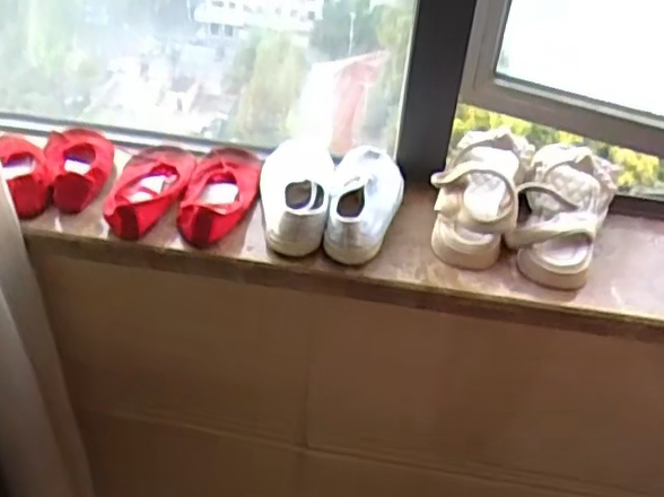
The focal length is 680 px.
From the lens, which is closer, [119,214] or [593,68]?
[119,214]

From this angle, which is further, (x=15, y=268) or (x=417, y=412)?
(x=417, y=412)

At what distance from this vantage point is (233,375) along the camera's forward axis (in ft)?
2.754

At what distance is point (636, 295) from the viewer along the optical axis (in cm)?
69.1

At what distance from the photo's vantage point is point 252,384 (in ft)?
2.767

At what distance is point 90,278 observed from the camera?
2.449ft

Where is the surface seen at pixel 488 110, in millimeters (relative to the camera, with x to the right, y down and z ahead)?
(208, -184, 909)

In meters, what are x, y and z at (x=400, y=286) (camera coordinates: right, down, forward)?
(0.068, 0.038, 0.682)

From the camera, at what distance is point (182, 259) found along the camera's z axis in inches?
27.68

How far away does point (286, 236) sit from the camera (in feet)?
2.209

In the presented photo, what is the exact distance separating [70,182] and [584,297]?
539 mm

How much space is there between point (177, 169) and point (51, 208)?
0.468 ft

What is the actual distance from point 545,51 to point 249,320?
0.728 metres

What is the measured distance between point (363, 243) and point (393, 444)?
0.323 m

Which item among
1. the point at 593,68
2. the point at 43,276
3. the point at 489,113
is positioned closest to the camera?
the point at 43,276

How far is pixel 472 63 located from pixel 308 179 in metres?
0.449

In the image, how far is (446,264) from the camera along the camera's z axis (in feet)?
2.295

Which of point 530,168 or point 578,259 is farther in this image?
point 530,168

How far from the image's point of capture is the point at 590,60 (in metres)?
1.241

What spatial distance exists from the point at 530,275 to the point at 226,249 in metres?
0.311

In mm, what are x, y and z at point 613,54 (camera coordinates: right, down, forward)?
(516, -355, 1252)

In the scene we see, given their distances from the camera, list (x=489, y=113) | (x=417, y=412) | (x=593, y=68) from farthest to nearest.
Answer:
(x=593, y=68), (x=489, y=113), (x=417, y=412)

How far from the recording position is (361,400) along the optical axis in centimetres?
82.9
